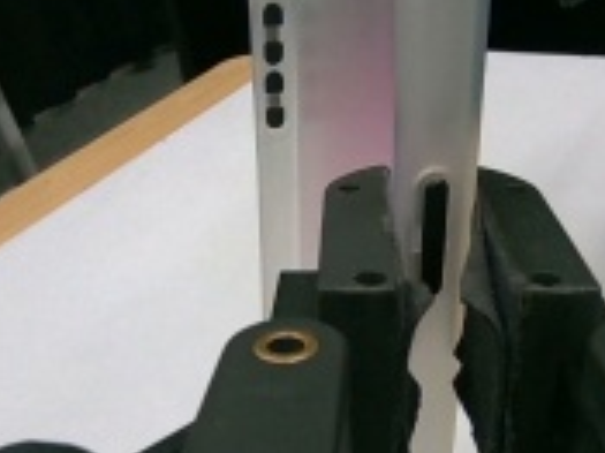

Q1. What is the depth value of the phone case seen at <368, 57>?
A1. 14.7 cm

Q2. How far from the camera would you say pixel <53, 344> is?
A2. 38.5 cm

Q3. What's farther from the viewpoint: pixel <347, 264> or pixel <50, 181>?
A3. pixel <50, 181>

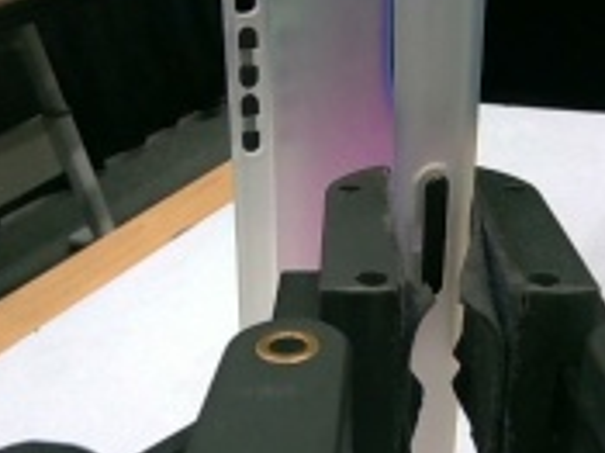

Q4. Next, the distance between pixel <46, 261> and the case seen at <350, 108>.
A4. 200.0 cm

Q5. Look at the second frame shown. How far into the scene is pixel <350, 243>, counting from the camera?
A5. 9.3 cm

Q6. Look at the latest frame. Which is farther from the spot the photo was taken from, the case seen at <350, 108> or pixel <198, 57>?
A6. pixel <198, 57>

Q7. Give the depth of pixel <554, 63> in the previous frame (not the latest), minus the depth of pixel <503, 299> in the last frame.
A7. 46.9 cm

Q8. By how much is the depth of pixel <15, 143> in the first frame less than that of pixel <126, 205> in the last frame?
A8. 41.1 cm

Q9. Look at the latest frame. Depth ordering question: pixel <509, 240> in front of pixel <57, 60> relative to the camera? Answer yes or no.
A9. yes

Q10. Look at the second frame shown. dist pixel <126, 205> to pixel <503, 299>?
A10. 220.9 cm

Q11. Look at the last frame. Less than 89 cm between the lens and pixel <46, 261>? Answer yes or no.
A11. no

